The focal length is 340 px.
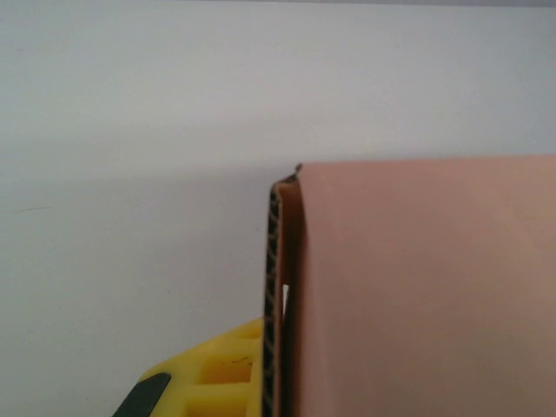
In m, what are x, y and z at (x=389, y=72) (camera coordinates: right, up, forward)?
(0.129, 0.153, 0.382)

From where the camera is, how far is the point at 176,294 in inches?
8.00

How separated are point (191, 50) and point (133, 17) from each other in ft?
0.251

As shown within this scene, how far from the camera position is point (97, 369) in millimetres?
174

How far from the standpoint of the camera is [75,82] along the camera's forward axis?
0.925 ft

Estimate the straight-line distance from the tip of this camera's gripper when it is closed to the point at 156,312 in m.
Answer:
0.127

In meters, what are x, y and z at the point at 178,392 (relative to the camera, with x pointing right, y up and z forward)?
(-0.017, -0.032, 0.058)

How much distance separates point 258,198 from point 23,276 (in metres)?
0.151

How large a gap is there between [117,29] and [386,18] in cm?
33.8

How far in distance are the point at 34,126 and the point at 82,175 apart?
0.199ft

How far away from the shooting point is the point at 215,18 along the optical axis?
0.375m

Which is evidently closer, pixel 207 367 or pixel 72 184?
pixel 207 367

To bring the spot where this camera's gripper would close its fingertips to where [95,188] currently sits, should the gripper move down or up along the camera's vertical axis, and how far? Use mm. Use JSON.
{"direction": "up", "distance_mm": 49}

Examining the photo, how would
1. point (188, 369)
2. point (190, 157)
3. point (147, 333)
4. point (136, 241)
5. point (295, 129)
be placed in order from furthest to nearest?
point (295, 129), point (190, 157), point (136, 241), point (147, 333), point (188, 369)

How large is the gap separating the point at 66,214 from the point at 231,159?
12.0 cm

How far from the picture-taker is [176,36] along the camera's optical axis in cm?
34.3

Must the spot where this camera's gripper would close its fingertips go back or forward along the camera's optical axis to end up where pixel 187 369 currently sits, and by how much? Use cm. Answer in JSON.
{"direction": "back", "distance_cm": 2.8}

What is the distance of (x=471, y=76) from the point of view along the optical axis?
16.29 inches

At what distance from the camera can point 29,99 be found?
263 mm

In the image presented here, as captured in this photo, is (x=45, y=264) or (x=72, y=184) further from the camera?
(x=72, y=184)

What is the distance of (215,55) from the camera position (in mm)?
339

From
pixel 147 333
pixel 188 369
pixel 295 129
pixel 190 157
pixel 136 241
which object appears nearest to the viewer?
pixel 188 369

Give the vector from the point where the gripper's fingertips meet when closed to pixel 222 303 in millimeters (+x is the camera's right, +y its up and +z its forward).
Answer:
(-34, -23, 113)

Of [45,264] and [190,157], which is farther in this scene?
[190,157]

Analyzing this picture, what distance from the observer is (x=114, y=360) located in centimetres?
17.8

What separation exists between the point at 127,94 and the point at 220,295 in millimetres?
192

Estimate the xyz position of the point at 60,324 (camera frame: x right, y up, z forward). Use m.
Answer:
(-0.116, -0.063, 0.183)
